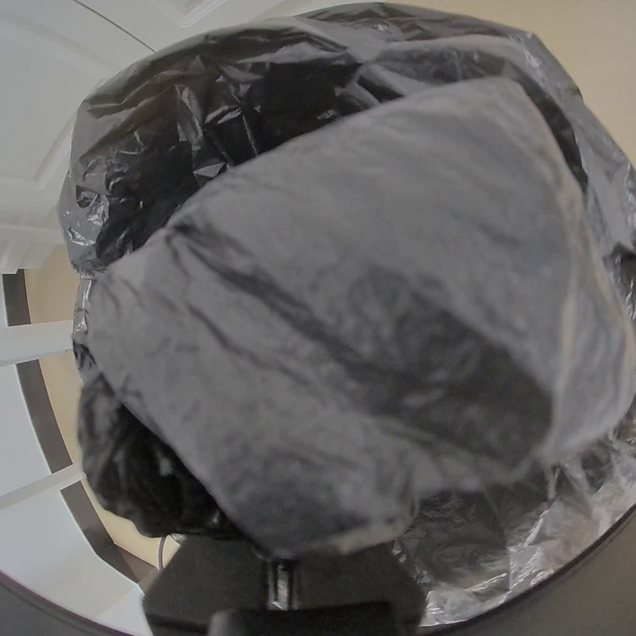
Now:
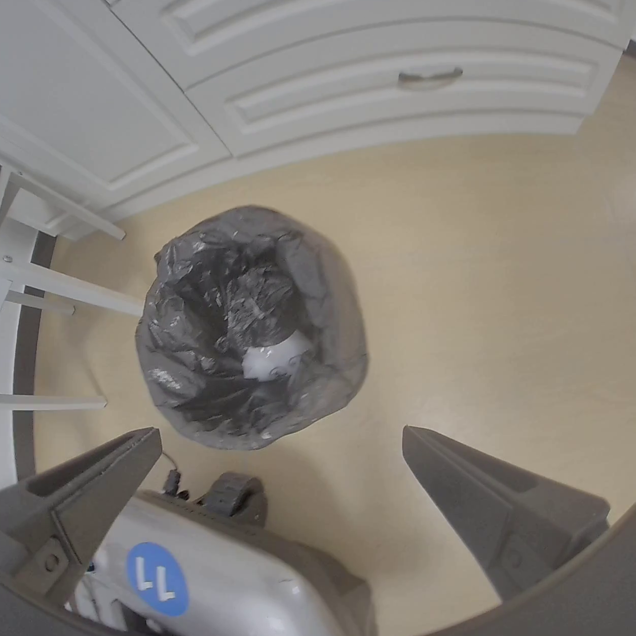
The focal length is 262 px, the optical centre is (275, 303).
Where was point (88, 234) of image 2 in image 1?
[50, 254]
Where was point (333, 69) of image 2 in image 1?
out of view
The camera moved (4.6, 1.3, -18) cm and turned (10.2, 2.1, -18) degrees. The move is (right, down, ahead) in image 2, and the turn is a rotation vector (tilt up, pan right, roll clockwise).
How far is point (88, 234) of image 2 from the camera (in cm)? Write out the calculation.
Match in image 1: (50, 254)
Lens distortion: too large to triangulate
Depth ≈ 83.0 cm
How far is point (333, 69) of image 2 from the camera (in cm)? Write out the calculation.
Match in image 1: out of view, so can't triangulate
Depth ≈ 32.2 cm
